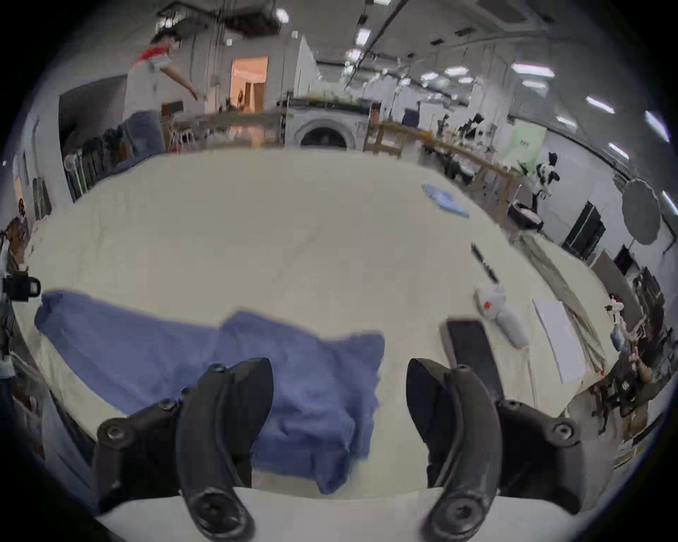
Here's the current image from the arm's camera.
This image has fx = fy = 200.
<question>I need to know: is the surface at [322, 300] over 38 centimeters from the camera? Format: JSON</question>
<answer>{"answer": false}</answer>
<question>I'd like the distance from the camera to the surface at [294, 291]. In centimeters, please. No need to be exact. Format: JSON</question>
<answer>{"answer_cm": 28}</answer>
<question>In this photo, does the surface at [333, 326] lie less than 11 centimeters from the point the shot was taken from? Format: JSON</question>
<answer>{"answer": false}</answer>
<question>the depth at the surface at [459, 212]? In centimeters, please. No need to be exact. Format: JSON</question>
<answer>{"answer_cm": 58}</answer>
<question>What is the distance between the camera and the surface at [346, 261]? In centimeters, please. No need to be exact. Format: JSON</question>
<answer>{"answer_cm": 33}</answer>
